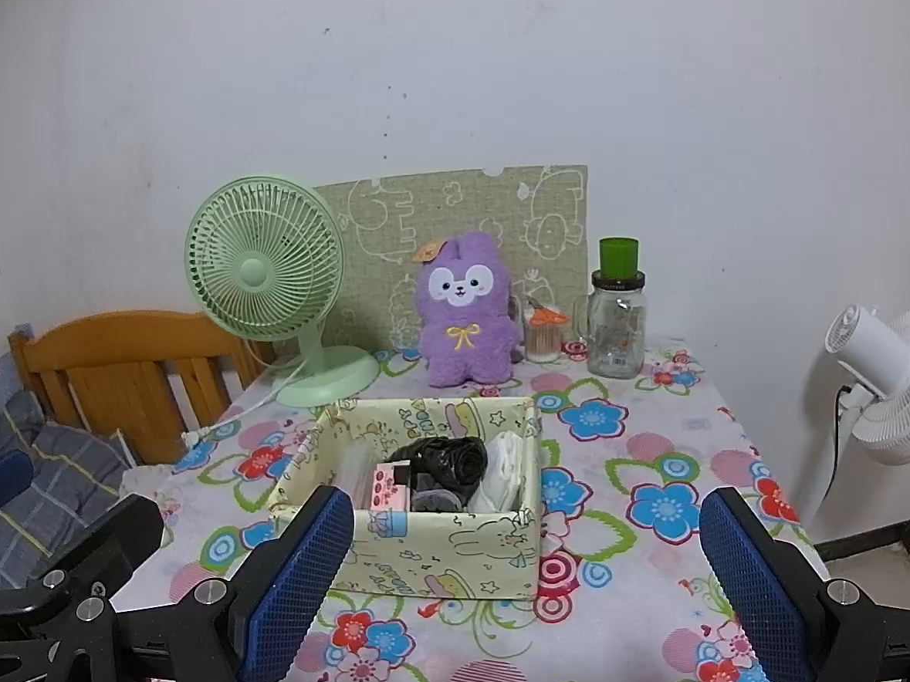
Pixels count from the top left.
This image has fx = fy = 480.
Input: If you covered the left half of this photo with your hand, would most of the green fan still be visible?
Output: No
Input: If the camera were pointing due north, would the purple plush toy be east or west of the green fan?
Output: East
